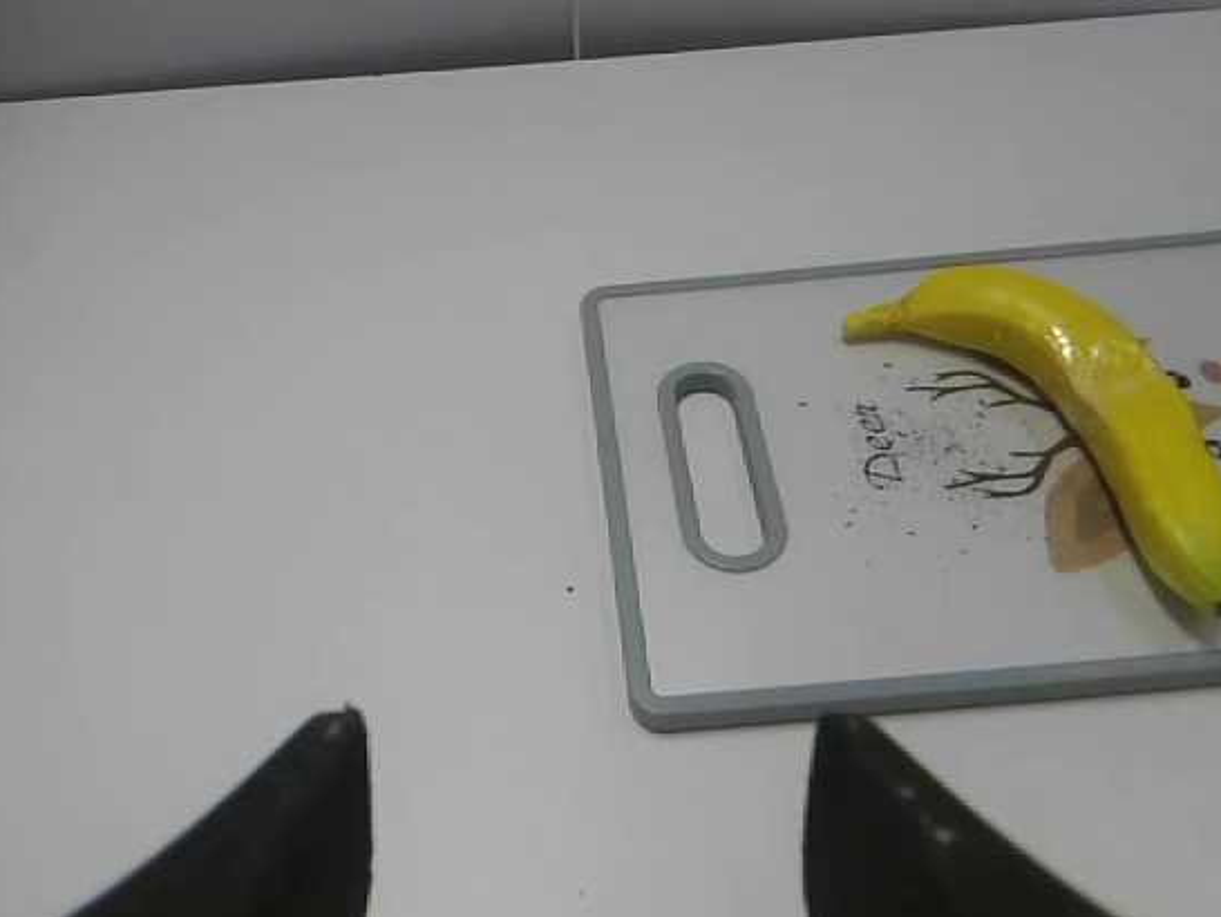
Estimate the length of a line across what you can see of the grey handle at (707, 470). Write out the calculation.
Real size ≈ 4.1 cm
Edges: (671, 480), (768, 455)
Size in pixels = √((768 − 671)² + (480 − 455)²) = 100 px
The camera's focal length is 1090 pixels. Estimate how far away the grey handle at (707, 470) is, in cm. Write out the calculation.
Distance from the camera = focal length × real size ÷ size in pixels = 1090 × 4.1 ÷ 100 = 44.7 cm
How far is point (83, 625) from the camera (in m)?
0.413
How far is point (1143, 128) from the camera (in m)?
0.579
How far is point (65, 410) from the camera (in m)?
0.485
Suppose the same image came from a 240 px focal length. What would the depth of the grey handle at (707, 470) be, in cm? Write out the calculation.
Distance from the camera = focal length × real size ÷ size in pixels = 240 × 4.1 ÷ 100 = 9.8 cm
